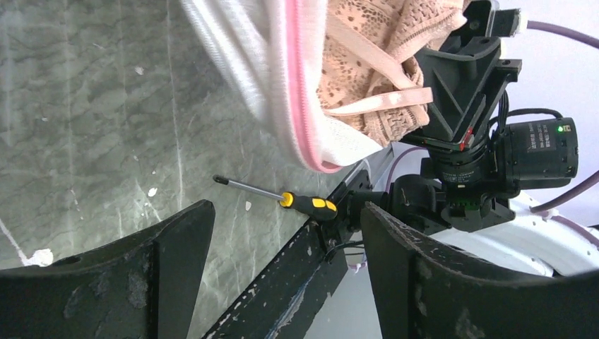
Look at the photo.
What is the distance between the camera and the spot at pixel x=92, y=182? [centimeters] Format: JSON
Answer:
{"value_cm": 20.1}
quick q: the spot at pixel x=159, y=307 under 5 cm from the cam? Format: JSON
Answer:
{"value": false}
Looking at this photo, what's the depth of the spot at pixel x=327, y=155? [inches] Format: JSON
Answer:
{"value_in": 5.4}
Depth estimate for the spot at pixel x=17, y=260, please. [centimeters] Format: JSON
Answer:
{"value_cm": 16.8}
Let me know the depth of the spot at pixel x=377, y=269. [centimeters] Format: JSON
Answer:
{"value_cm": 11.7}
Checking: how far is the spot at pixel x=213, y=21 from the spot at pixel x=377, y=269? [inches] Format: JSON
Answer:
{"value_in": 4.5}
